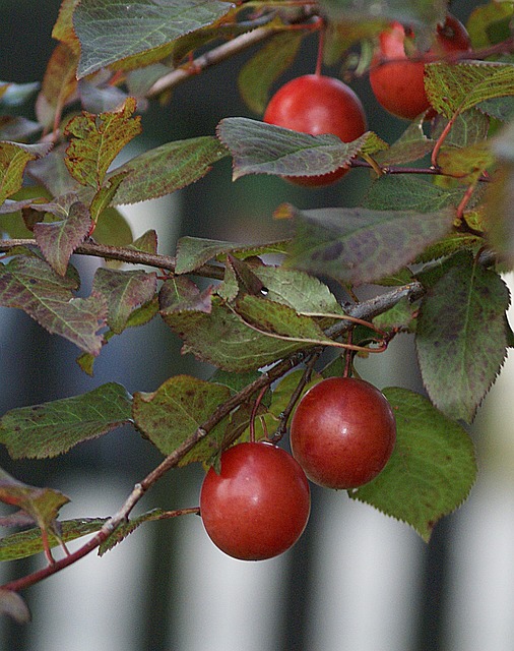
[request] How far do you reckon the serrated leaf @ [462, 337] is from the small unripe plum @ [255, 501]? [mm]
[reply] 57 mm
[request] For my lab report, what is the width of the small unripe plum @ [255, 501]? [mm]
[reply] 26 mm
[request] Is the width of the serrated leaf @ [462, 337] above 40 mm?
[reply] no
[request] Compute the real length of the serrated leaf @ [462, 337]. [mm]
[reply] 34 mm
